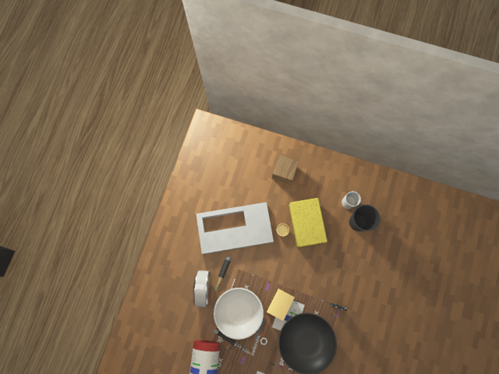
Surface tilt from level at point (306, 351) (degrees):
0
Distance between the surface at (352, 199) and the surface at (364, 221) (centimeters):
6.6
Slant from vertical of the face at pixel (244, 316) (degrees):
89
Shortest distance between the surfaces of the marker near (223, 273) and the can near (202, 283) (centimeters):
1.0
